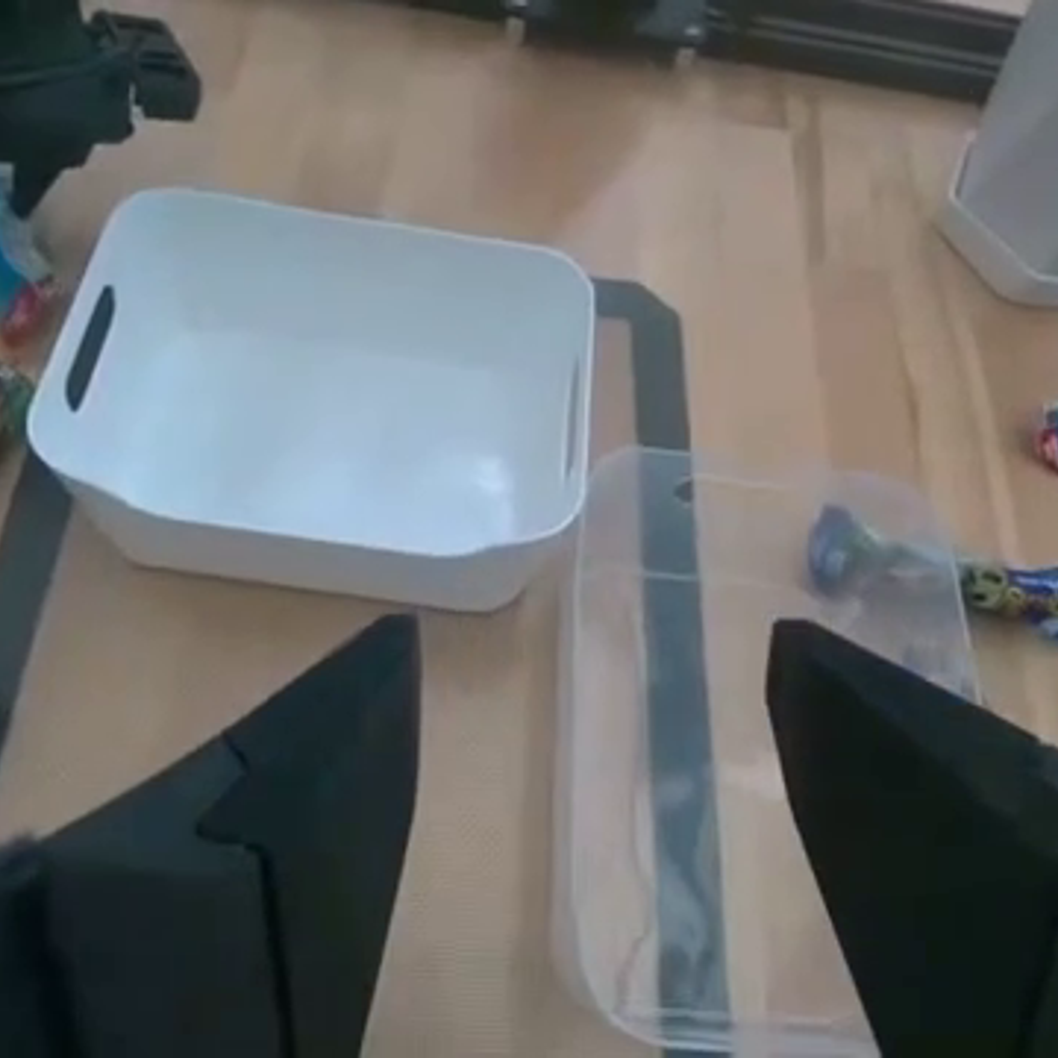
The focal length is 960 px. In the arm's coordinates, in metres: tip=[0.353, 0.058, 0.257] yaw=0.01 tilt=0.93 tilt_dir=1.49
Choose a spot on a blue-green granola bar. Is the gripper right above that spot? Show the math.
Blue-green granola bar: pixel (4, 251)
Spot straight below the gripper: (435, 992)
Gap right in the image: about -0.209 m
Gap up in the image: about 0.295 m
Image right, in the arm's axes = (cos(yaw), sin(yaw)) = (cos(0.01), sin(0.01)) = (1.000, 0.010)
Image up, in the arm's axes = (-sin(yaw), cos(yaw)) = (-0.010, 1.000)
Move = gap right * image right + gap up * image up = -0.209 * (1.000, 0.010) + 0.295 * (-0.010, 1.000) = (-0.212, 0.293) m
Goal = tip + move = (0.353, 0.058) + (-0.212, 0.293) = (0.141, 0.351) m
Distance to move = sqrt((-0.212)^2 + 0.293^2) = 0.362 m
Lined up (within 0.02 m)? 0.362 >= 0.02, so no
